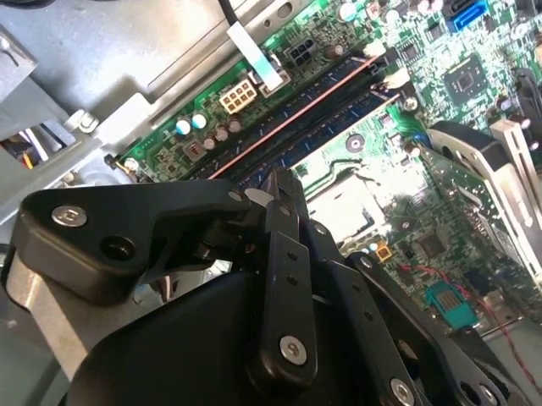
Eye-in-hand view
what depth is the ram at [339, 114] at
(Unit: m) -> roughly 0.183 m
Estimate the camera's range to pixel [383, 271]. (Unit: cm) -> roughly 11.5 cm
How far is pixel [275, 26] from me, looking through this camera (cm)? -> roughly 18.3 cm
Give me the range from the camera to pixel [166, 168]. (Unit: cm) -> roughly 20.8 cm
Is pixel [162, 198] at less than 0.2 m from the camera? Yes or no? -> yes
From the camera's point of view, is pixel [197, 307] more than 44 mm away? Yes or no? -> yes
